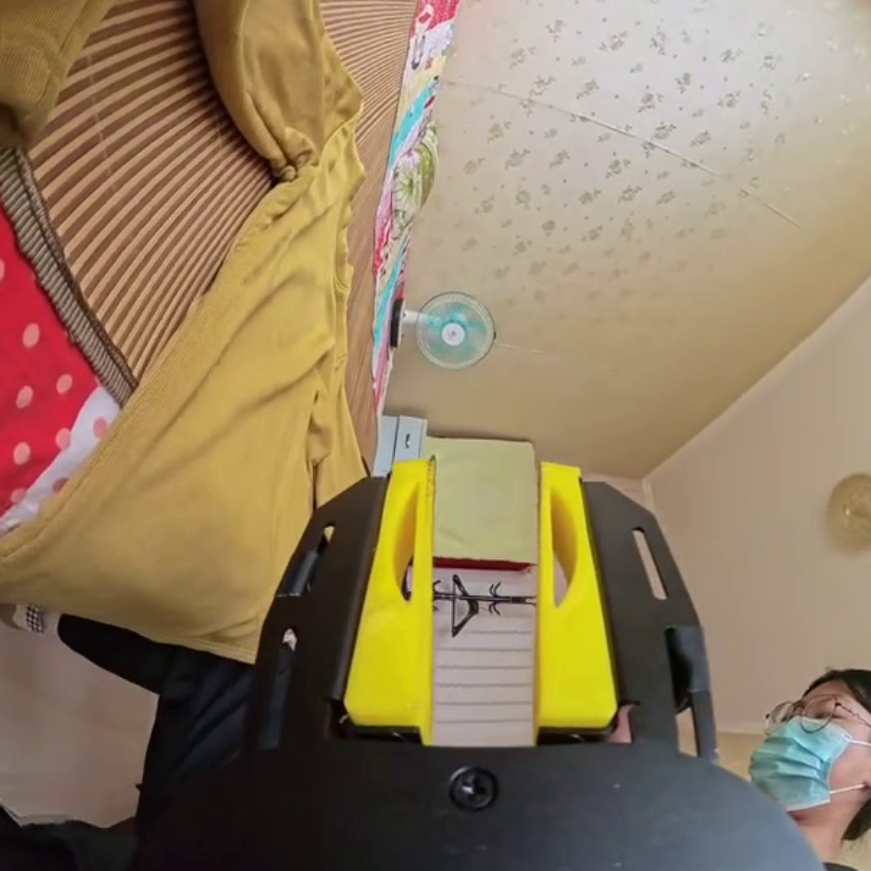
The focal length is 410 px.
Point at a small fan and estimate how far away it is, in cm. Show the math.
Location: (454, 330)
Endpoints: (438, 366), (449, 293)
Size in the image = √((449 − 438)² + (366 − 293)²) = 74 px
True size ≈ 52.7 cm
Depth = focal length × true size ÷ size in the image = 410 × 52.7 ÷ 74 = 292.0 cm
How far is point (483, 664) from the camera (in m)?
4.047
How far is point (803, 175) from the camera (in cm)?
184.9
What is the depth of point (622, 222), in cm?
243.0
